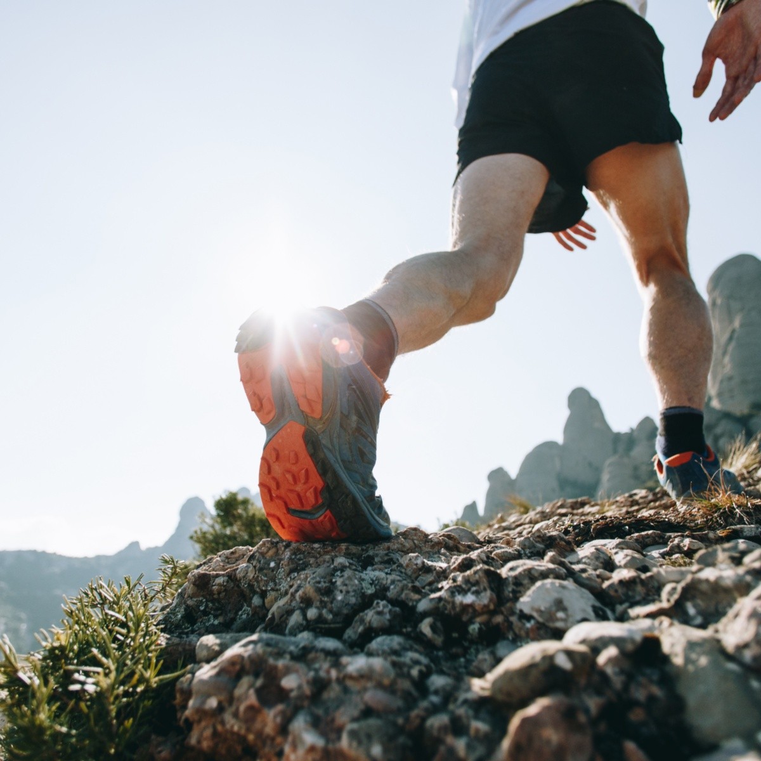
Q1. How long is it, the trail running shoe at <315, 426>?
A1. 281 mm

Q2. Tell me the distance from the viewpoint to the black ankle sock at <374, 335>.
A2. 936 mm

